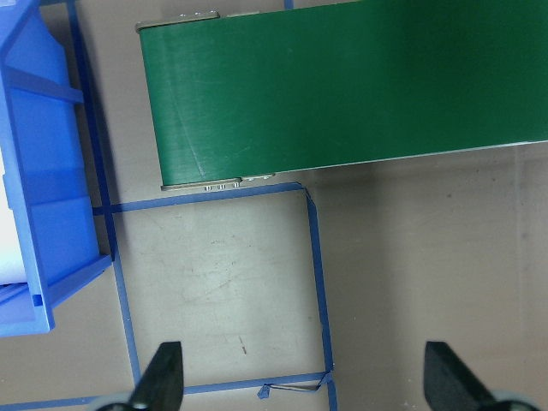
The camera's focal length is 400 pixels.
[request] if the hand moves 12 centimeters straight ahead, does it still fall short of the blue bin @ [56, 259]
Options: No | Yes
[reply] Yes
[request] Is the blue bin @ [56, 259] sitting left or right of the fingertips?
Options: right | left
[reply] left
